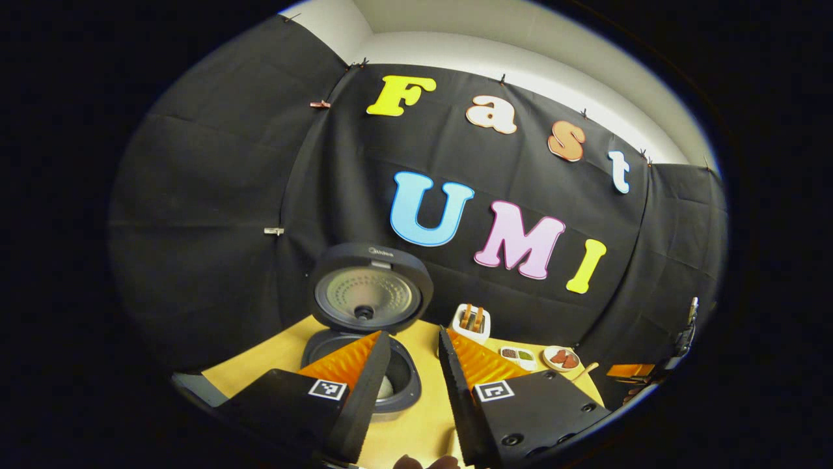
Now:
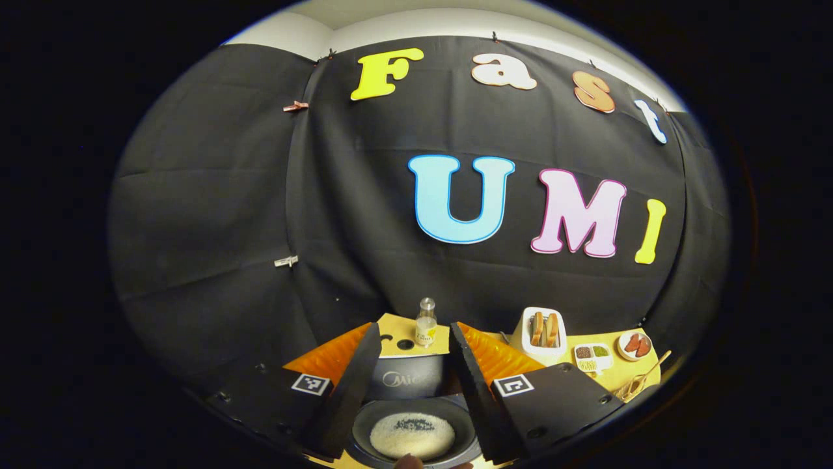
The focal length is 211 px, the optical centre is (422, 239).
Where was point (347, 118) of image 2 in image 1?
[358, 126]
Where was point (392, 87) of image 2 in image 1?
[401, 111]
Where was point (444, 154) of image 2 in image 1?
[423, 174]
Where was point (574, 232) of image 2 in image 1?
[511, 253]
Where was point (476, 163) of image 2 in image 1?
[445, 186]
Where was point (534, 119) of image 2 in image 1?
[503, 159]
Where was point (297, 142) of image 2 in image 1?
[312, 135]
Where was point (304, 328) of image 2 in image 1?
[271, 294]
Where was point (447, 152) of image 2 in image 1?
[426, 173]
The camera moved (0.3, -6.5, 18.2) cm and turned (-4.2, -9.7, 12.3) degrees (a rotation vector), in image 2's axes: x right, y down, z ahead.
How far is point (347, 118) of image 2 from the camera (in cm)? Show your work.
Same point in image 1: (358, 126)
Lens distortion: too large to triangulate
Estimated depth ≈ 64.6 cm
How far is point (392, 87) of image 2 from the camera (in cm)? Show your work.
Same point in image 1: (401, 111)
Lens distortion: too large to triangulate
Estimated depth ≈ 57.6 cm
